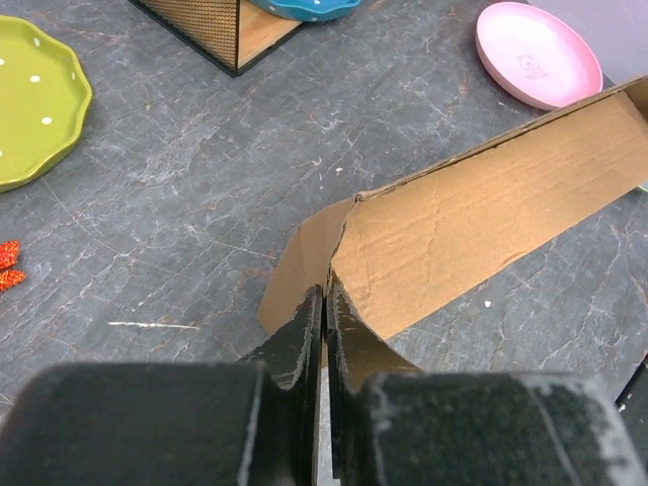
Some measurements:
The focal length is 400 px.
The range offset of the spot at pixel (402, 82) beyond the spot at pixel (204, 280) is 15.8 cm.
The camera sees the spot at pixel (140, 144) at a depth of 37.3 cm.
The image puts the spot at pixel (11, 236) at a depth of 31.3 cm.
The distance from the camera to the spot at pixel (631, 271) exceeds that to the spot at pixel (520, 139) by 22.3 cm.
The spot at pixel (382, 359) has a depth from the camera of 8.2 cm.
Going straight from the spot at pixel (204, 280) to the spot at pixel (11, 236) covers 15.4 cm.
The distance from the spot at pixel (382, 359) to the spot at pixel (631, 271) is 51.2 cm.
